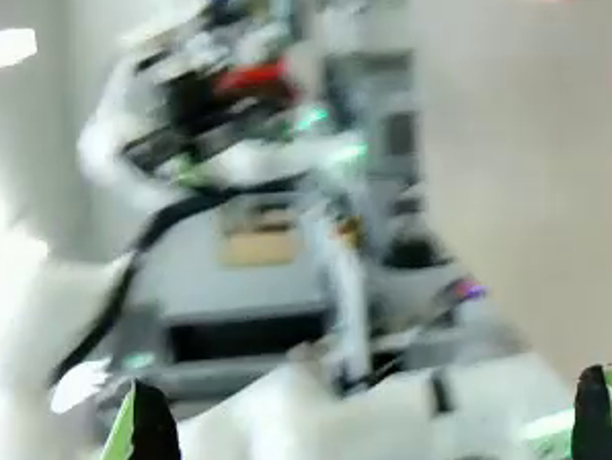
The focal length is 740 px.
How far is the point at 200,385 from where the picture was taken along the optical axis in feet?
17.73

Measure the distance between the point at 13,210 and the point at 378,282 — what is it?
8.750 feet

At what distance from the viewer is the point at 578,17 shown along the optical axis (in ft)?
1.49

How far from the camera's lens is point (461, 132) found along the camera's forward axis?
764 millimetres

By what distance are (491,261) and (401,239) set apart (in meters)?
1.63

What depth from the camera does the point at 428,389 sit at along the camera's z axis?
2.694 feet

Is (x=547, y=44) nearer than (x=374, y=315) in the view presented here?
Yes

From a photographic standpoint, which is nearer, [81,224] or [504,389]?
[504,389]

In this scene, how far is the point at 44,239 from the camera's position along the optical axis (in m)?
4.66

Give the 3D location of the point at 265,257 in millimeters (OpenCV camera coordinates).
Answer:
(-174, 121, 3240)

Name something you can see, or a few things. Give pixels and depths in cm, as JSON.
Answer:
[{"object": "table", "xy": [571, 155], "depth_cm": 50.2}]

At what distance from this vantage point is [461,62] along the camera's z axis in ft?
2.40

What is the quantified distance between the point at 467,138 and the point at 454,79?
68 millimetres

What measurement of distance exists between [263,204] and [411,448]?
7.732 feet

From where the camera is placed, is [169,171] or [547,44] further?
[169,171]

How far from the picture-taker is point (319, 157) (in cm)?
225.9

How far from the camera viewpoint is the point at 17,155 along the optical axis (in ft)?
14.23

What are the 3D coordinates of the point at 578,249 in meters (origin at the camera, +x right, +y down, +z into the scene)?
(0.192, 0.016, 0.509)
